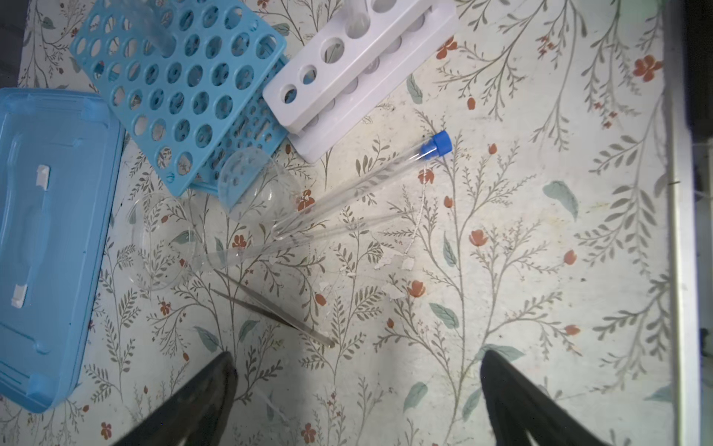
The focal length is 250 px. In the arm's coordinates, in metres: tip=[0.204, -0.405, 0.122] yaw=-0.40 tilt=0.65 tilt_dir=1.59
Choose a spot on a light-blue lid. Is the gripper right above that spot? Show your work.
Light-blue lid: pixel (60, 129)
Where the gripper would land: (394, 309)
Error right in the picture ≈ -0.402 m
Error up in the picture ≈ 0.184 m
Picture right, in the arm's axes = (cos(yaw), sin(yaw)) = (cos(-0.40), sin(-0.40)) = (0.921, -0.389)
Picture up, in the arm's axes = (-sin(yaw), cos(yaw)) = (0.389, 0.921)
Move = error right * picture right + error up * picture up = -0.402 * (0.921, -0.389) + 0.184 * (0.389, 0.921) = (-0.299, 0.326) m
New position = tip + move = (0.204, -0.405) + (-0.299, 0.326) = (-0.095, -0.079) m
Length of the move = sqrt((-0.299)^2 + 0.326^2) = 0.442 m
Lined up (within 0.02 m)? 0.442 >= 0.02, so no
